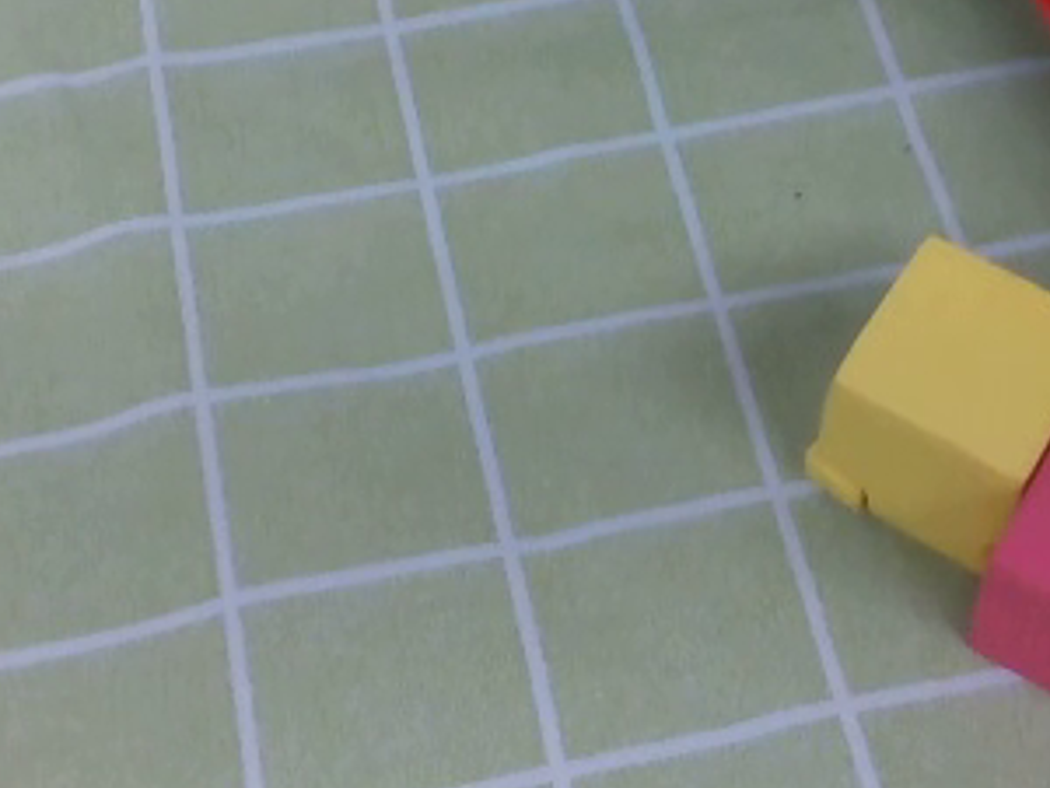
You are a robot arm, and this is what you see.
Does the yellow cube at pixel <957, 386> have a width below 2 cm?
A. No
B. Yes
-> A.
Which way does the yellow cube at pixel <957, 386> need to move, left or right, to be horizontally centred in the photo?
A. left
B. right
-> A.
